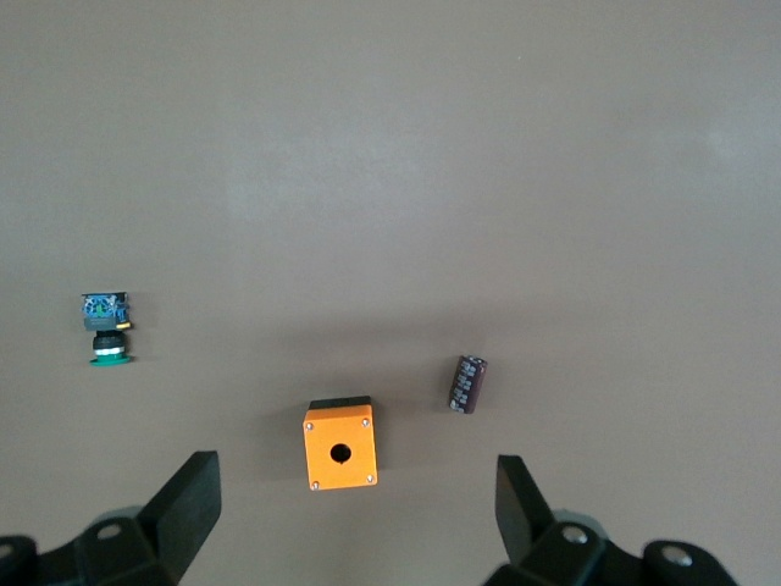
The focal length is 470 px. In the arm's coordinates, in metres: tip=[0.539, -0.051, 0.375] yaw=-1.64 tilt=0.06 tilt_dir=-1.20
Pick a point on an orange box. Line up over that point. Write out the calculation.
Orange box: at (337, 424)
Where the gripper would land: (364, 317)
Gap right in the image ≈ -0.031 m
Gap up in the image ≈ -0.104 m
Image right, in the arm's axes = (cos(yaw), sin(yaw)) = (cos(-1.64), sin(-1.64)) = (-0.069, -0.998)
Image up, in the arm's axes = (-sin(yaw), cos(yaw)) = (0.998, -0.069)
Move = gap right * image right + gap up * image up = -0.031 * (-0.069, -0.998) + (-0.104) * (0.998, -0.069) = (-0.102, 0.038) m
New position = tip + move = (0.539, -0.051) + (-0.102, 0.038) = (0.437, -0.013) m
Distance to move = sqrt((-0.102)^2 + 0.038^2) = 0.109 m
Already lined up (within 0.02 m)? 0.109 >= 0.02, so no
